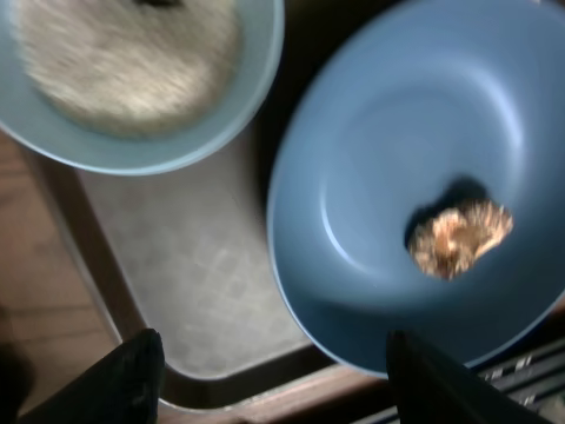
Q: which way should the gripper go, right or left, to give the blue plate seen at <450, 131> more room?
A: Left
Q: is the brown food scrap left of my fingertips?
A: No
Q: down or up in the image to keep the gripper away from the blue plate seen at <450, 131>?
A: Down
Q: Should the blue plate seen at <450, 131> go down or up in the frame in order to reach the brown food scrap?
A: Down
